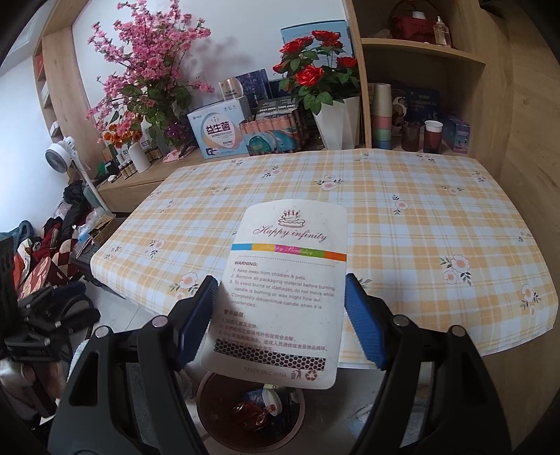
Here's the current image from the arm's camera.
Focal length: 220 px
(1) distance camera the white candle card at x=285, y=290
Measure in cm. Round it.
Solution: 11 centimeters
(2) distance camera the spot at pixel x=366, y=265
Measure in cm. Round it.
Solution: 32 centimeters
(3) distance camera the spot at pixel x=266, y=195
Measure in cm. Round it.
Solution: 52 centimeters
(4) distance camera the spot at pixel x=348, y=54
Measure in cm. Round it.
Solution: 62 centimeters
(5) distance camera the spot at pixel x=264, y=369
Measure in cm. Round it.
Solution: 9 centimeters
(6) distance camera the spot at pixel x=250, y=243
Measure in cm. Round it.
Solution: 12 centimeters
